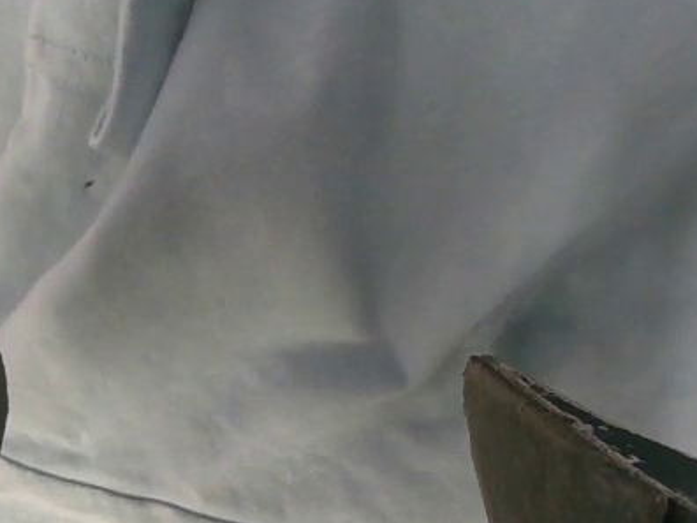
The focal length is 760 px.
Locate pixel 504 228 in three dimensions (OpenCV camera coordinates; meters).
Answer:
(0.029, -0.006, 0.149)

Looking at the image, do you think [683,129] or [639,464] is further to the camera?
[683,129]

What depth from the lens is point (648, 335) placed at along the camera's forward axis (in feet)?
0.489

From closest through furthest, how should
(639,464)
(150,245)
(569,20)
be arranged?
1. (639,464)
2. (569,20)
3. (150,245)

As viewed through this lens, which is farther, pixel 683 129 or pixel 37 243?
pixel 37 243

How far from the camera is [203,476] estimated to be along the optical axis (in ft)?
0.603

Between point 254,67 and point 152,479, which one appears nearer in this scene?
point 254,67

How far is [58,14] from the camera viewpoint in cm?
15.6

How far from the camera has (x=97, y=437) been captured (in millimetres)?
187

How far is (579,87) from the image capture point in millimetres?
138

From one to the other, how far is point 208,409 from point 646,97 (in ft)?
0.369

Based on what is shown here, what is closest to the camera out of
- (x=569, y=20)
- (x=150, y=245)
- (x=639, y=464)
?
(x=639, y=464)

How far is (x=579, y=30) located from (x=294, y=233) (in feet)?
0.214

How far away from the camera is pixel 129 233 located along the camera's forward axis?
16.8 cm

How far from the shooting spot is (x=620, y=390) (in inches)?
6.05

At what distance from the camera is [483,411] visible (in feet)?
0.460

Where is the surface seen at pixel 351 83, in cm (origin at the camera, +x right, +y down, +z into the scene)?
(0.0, -3.4, 14.7)

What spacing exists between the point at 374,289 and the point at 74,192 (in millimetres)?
72

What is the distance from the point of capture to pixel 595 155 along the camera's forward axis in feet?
0.463

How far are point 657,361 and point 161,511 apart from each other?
0.121 m

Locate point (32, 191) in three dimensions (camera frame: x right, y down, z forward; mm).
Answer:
(-74, -17, 171)

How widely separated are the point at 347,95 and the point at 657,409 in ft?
0.277

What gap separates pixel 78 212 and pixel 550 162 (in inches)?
4.03
